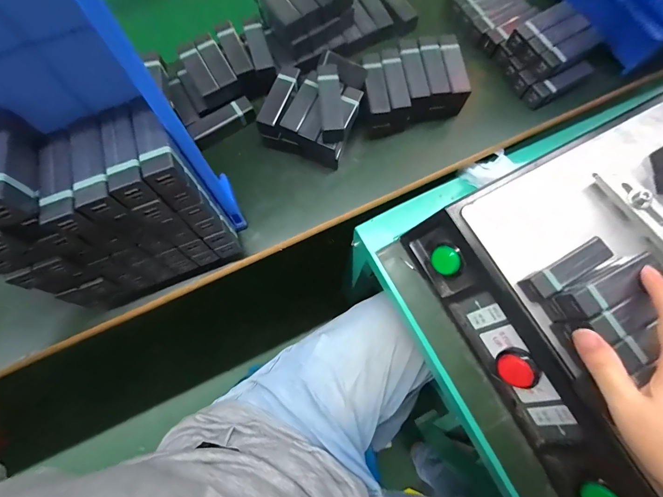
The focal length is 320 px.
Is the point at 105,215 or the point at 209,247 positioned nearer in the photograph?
the point at 105,215

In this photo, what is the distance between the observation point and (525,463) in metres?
0.368

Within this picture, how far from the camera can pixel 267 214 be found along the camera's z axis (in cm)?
42.2

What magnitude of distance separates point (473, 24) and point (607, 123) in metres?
0.225

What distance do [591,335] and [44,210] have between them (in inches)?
17.47

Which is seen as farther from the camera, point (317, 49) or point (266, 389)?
point (266, 389)

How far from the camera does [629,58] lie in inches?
17.55

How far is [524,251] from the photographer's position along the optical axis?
0.413 meters

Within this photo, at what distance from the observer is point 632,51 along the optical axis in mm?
442

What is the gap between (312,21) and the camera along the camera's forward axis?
1.342ft

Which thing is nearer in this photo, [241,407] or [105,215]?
[105,215]

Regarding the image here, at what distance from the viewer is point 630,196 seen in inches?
13.49

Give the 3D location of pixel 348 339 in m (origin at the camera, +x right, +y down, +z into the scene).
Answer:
(0.026, 0.139, 0.483)

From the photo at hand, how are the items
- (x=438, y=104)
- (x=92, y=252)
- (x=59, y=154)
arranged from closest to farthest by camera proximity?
(x=59, y=154) → (x=92, y=252) → (x=438, y=104)

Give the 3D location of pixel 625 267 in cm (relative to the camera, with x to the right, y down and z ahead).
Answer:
(27.2, 1.7, 29.4)

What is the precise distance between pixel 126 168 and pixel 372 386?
423 millimetres

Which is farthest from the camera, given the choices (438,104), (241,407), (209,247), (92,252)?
(241,407)

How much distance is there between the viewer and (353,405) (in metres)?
0.468

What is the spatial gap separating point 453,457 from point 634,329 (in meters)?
0.609

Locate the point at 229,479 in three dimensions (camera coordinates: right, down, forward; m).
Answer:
(-0.108, 0.244, 0.333)

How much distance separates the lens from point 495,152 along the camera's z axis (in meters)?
0.439

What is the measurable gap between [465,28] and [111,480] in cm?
66.4

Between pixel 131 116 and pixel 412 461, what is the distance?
1.066 m
